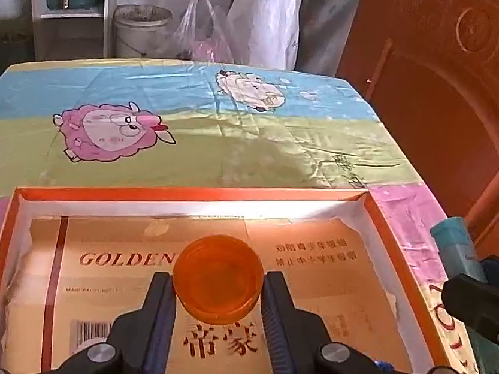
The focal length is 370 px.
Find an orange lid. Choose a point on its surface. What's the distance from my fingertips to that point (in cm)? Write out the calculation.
Where the fingertips would meet: at (219, 284), depth ≈ 13.1 cm
Orange lid: at (218, 273), depth ≈ 12.1 cm
Forward = object depth − fingertip depth = 12.1 − 13.1 = -1.0 cm
Right of the fingertips ≈ 0.0 cm
Down from the fingertips ≈ -0.6 cm
Distance = √(forward² + right² + down²) = √((-1.0)² + 0.0² + (-0.6)²) = 1.2 cm
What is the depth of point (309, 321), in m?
0.09
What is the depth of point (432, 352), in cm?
21.4
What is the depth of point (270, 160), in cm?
37.4
